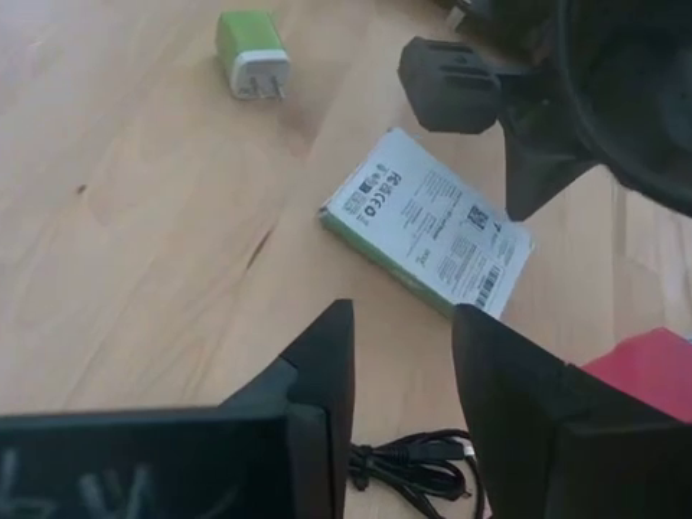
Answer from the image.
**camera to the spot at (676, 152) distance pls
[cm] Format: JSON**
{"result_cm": 16.5}

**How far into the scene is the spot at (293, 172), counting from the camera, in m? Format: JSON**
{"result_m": 0.277}

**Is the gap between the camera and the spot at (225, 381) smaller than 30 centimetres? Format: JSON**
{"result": true}

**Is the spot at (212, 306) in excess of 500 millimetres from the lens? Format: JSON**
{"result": false}

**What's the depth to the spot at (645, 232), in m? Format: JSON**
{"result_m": 0.371}

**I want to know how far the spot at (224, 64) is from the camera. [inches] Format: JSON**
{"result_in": 11.0}

